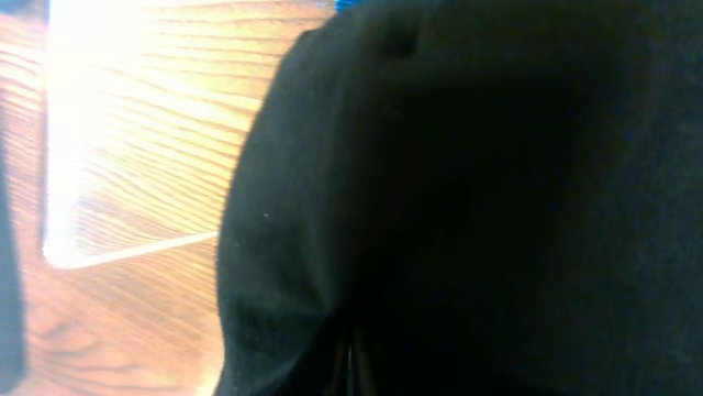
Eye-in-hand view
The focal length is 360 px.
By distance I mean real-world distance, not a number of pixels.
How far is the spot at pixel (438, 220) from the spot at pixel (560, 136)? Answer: approximately 5.8 cm
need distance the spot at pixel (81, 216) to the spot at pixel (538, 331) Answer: approximately 24.7 cm
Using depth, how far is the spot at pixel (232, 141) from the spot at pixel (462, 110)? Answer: approximately 10.2 cm
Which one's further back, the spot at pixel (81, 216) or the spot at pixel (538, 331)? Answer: the spot at pixel (81, 216)
